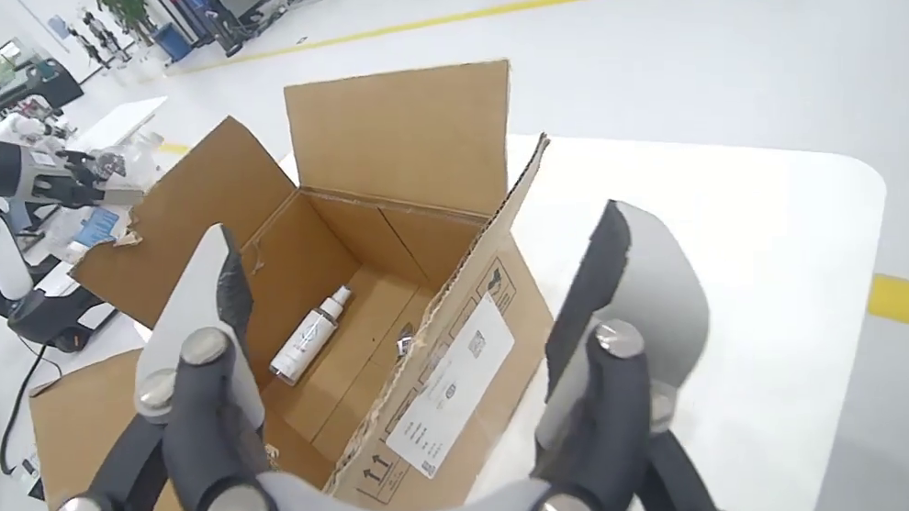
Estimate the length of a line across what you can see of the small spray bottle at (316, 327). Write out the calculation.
True size ~ 13.2 cm
Edges: (280, 377), (347, 287)
Size in pixels = sqrt((347 - 280)**2 + (377 - 287)**2) = 112 px
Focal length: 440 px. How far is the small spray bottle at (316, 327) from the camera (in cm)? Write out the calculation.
Distance = focal length * true size / size in pixels = 440 * 13.2 / 112 = 51.9 cm
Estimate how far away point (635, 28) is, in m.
1.80
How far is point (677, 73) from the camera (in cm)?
151.0
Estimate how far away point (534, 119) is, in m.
1.70
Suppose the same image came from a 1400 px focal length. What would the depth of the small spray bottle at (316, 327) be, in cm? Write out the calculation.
Distance = focal length * true size / size in pixels = 1400 * 13.2 / 112 = 165.0 cm
